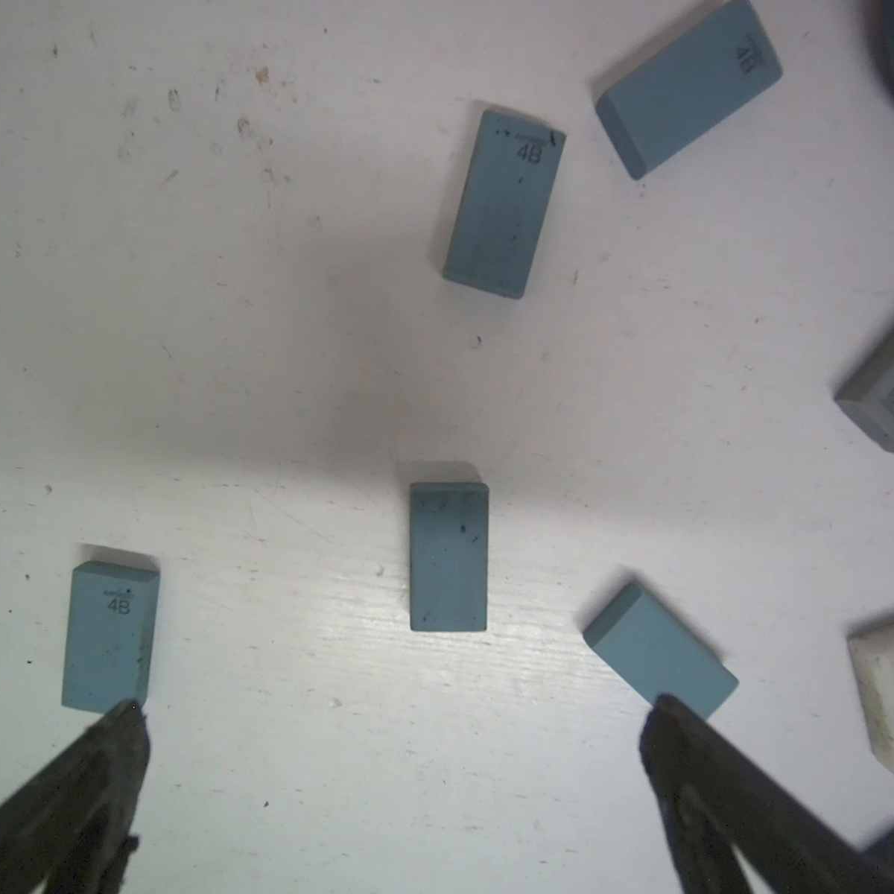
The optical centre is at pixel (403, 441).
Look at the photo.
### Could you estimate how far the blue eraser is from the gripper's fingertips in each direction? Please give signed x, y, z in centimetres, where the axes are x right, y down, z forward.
(3.0, -11.4, 4.9)

